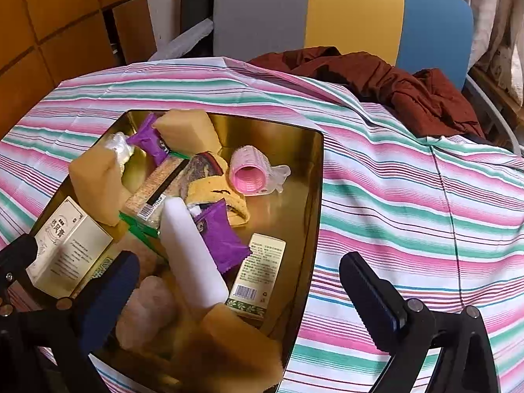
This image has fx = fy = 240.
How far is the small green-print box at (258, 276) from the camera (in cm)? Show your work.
True size ≈ 2.9 cm
Endpoints: (238, 270), (275, 282)
Size in pixels = √((275 − 238)² + (282 − 270)²) = 39 px
Depth = focal length × true size / size in pixels = 240 × 2.9 / 39 = 17.8 cm
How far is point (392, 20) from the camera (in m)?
0.603
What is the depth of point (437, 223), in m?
0.221
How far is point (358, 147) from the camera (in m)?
0.308
